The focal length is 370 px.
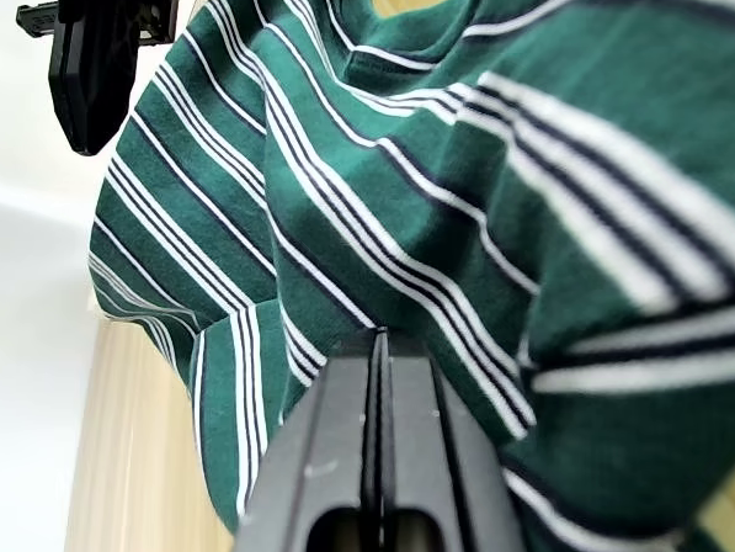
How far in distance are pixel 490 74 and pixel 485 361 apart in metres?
0.06

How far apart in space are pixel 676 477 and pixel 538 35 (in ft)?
0.26

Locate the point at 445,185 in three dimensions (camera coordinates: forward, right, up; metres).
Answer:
(0.087, 0.018, 0.021)

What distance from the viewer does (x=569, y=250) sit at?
6.2 cm

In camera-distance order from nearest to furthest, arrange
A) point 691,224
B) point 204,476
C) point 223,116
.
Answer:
point 691,224
point 204,476
point 223,116

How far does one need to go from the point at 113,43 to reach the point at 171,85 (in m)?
0.04

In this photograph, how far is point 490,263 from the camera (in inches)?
3.16

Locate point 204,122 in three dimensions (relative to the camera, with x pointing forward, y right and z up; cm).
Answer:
(17.6, -7.4, 7.0)

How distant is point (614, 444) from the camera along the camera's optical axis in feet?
0.17

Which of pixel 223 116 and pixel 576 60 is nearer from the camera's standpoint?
pixel 576 60

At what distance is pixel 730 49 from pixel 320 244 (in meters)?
0.09

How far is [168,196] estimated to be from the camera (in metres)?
0.15

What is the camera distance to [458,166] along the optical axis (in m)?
0.09

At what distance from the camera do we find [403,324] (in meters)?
0.10

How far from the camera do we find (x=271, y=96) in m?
0.15

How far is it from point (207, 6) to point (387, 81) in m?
0.12

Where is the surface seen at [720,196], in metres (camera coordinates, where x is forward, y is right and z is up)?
(0.060, 0.058, 0.013)

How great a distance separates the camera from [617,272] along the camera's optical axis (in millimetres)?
55

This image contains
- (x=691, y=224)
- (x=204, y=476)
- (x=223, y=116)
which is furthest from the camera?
(x=223, y=116)

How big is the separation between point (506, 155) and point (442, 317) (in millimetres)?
39

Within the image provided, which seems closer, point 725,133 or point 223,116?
point 725,133

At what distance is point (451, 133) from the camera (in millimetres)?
89

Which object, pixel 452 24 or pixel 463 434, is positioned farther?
pixel 452 24
